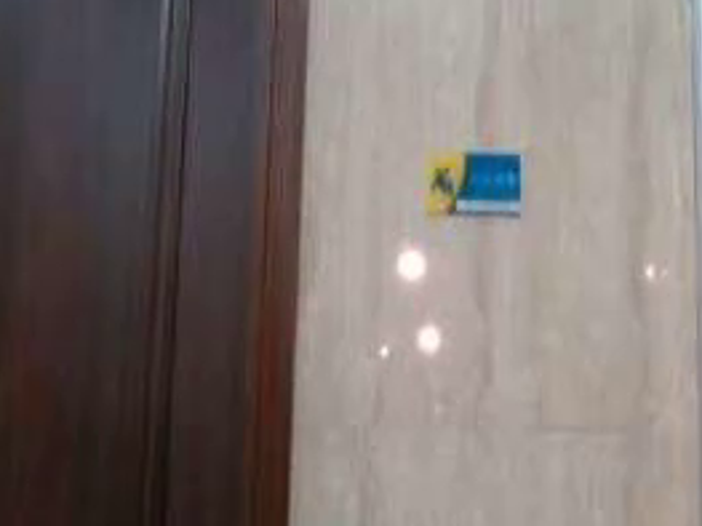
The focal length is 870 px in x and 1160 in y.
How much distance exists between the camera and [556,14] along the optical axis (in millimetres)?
1178

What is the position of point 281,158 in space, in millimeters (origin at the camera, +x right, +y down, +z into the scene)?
(-82, -97, 1159)

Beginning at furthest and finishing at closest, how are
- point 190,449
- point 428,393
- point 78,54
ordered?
point 78,54, point 190,449, point 428,393

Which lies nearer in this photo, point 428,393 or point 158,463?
point 428,393

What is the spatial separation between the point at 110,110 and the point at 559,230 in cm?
63.9

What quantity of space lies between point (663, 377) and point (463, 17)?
17.58 inches

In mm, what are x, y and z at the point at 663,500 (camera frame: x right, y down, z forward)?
(388, 219, 1028)

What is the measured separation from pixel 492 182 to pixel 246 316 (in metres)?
0.34

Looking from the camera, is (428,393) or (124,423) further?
(124,423)

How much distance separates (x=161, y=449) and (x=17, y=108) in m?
0.42

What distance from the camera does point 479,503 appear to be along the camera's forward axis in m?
1.05

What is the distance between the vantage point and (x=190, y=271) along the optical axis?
1.26 m

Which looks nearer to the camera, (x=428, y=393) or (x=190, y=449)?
(x=428, y=393)

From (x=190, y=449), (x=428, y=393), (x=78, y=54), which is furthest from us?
(x=78, y=54)

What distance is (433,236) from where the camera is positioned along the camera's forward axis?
1135mm

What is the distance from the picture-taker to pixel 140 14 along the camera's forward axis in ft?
4.40

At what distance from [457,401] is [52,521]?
21.62 inches

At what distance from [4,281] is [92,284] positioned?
11.6cm

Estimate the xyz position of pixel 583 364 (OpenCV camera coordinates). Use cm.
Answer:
(29.4, 9.4, 107.6)

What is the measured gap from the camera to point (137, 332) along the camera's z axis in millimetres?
1247

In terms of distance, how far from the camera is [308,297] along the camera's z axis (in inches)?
44.72

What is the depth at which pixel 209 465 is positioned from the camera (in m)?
1.20

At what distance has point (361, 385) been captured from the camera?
3.620ft
